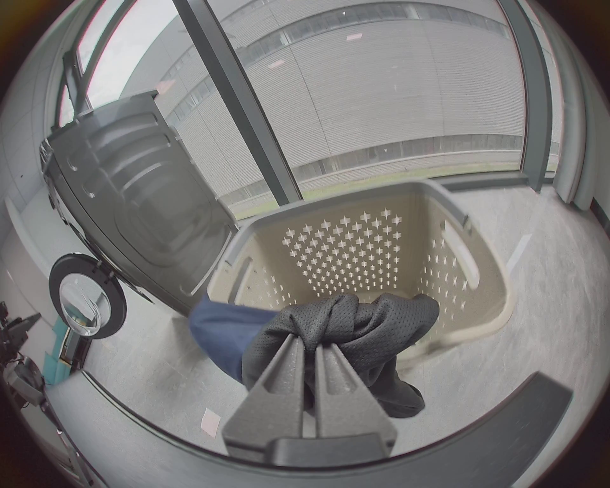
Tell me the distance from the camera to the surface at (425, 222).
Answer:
25.8 cm
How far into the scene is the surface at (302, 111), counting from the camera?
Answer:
63.6 cm
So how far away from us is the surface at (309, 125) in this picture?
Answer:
68.0 cm
